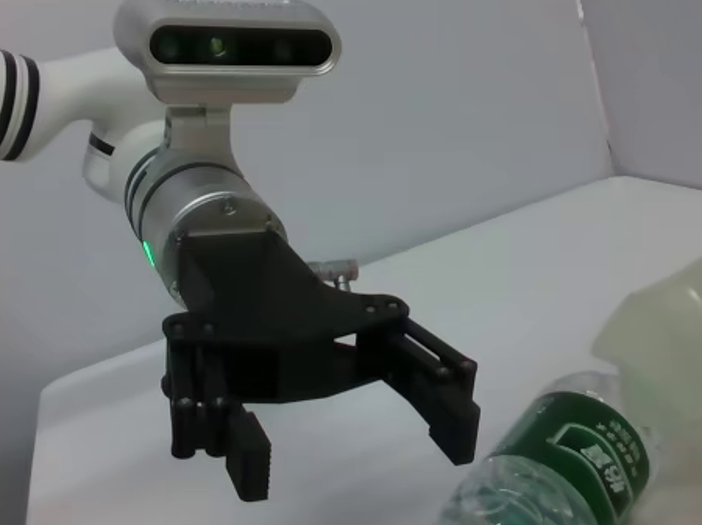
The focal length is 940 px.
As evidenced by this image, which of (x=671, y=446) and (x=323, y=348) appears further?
(x=671, y=446)

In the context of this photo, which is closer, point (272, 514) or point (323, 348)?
point (323, 348)

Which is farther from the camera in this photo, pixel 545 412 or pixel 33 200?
pixel 33 200

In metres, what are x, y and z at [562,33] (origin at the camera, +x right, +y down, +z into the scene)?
(0.206, -0.225, 0.929)

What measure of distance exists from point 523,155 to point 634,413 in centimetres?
55.1

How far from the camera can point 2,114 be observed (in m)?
0.474

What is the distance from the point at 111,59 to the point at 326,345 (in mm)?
244

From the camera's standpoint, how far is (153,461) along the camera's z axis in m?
0.635

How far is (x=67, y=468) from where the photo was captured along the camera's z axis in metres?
0.665

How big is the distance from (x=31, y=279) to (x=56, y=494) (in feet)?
0.875

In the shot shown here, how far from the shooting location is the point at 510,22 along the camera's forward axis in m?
0.912

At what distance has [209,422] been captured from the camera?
31.8 centimetres

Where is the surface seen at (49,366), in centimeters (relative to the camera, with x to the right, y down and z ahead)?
(-27.5, 9.5, 85.9)

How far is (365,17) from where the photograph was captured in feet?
2.857

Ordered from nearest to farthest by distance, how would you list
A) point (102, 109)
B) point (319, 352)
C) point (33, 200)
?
point (319, 352)
point (102, 109)
point (33, 200)

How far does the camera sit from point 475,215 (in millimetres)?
945

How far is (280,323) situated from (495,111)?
2.069ft

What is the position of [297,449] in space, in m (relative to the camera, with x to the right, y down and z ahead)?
(-0.034, 0.116, 0.592)

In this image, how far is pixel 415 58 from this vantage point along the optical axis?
2.928ft

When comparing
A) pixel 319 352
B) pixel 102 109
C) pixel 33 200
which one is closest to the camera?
pixel 319 352

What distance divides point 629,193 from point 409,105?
8.75 inches

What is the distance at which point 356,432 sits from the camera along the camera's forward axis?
0.593 meters

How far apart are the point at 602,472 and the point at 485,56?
0.591m
